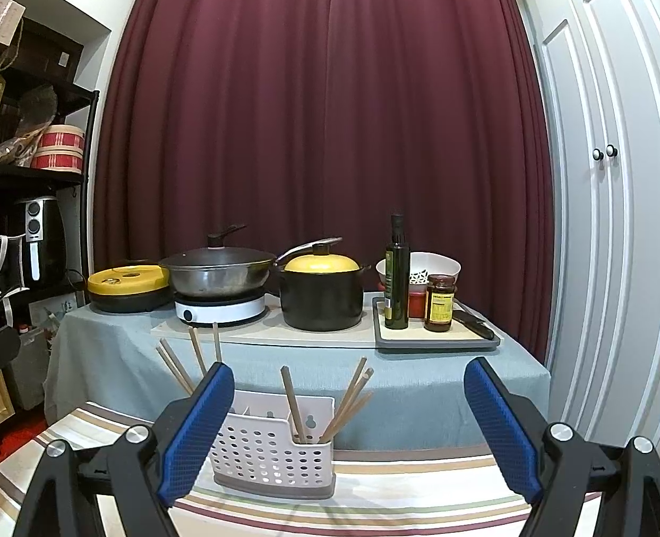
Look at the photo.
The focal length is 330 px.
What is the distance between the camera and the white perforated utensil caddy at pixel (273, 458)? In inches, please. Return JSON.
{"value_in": 14.9}

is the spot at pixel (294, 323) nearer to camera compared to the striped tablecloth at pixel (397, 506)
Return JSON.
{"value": false}

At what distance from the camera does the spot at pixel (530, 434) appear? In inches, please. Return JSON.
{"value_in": 2.8}

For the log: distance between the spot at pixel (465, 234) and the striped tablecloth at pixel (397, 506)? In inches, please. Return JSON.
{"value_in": 35.9}

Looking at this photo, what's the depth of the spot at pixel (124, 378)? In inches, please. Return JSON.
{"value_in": 26.8}

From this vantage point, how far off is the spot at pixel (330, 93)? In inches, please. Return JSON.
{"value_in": 40.9}

